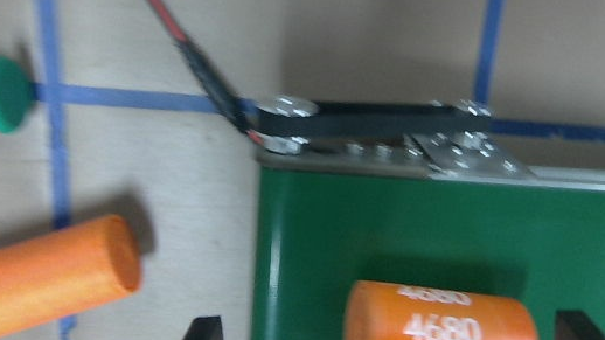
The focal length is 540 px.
**From the camera's spot, on which side of the green button near (5, 98) should I tell someone to look for the orange cylinder near (412, 338), left or right? Return JSON.**
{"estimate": "right"}

**Suppose something hits the green button near (5, 98) on the side next to the orange cylinder near (412, 338). Does the green button near (5, 98) move left or right in the image? Return JSON.**
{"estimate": "left"}

**Scrolling through this picture from its lower end, which of the green button near (5, 98) or the orange cylinder near (412, 338) do you come across first? Return JSON.**
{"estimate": "the orange cylinder"}

